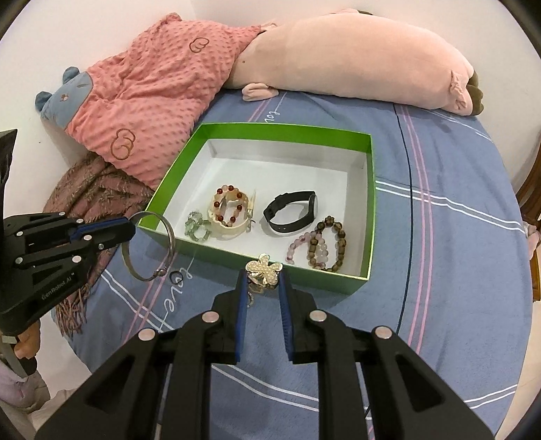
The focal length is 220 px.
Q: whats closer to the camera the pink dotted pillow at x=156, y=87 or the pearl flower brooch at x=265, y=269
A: The pearl flower brooch
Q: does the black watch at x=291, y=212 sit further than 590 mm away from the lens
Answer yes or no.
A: No
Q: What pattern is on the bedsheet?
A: The bedsheet has thin stripes.
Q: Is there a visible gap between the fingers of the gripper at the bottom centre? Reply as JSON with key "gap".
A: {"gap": true}
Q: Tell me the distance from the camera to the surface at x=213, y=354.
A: 64 mm
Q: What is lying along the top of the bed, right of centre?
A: It is a long pink plush toy.
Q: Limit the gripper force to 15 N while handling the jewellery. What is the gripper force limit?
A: 15 N
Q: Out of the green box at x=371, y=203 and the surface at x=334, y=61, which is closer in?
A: The green box at x=371, y=203
